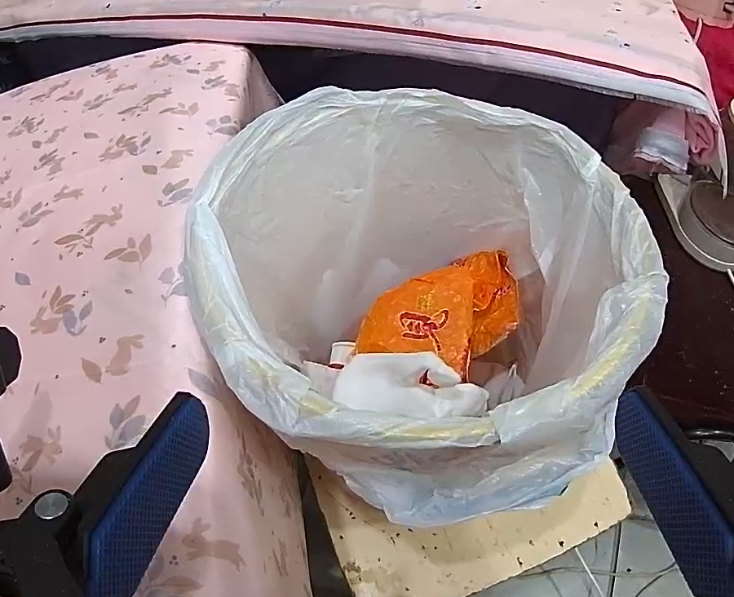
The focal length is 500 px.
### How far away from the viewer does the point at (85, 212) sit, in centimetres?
Roughly 30.7cm.

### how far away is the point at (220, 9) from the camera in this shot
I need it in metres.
The depth is 0.439m.

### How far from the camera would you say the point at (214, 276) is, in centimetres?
About 24.0cm from the camera.

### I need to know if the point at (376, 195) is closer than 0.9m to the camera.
yes

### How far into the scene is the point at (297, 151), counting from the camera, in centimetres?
I'd say 32.7cm.

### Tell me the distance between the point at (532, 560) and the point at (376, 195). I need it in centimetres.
33.3cm

